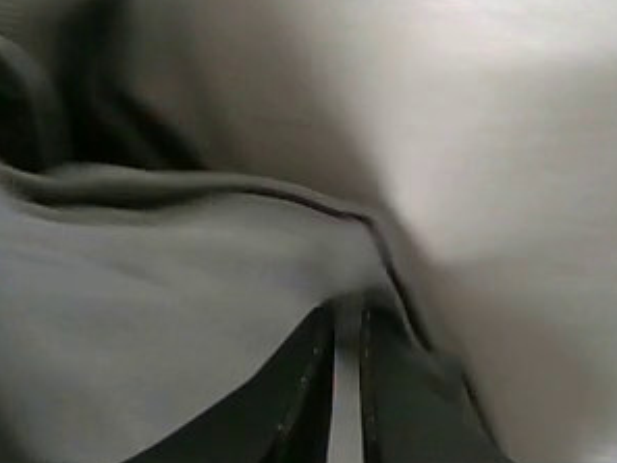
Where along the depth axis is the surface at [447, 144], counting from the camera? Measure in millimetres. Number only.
120

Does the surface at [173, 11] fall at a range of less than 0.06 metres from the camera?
No

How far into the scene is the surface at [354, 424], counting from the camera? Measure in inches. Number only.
5.9

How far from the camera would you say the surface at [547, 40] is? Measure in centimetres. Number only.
10.3

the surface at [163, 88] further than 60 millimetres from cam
Yes

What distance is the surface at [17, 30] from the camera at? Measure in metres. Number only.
0.136

